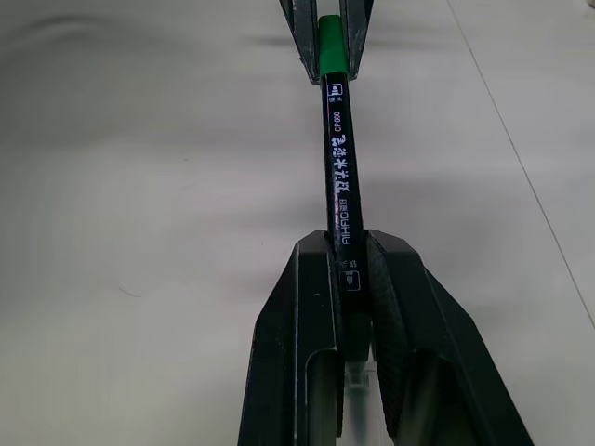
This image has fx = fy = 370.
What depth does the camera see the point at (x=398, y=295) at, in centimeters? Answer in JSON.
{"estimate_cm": 6.6}
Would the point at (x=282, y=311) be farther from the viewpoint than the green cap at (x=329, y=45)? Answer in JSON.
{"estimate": false}
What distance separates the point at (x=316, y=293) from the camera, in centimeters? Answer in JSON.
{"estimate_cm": 6.8}
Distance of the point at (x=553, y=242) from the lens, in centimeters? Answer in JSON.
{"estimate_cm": 25.6}
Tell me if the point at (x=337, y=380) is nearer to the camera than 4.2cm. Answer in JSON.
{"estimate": false}
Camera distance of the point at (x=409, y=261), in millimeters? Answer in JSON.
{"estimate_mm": 72}
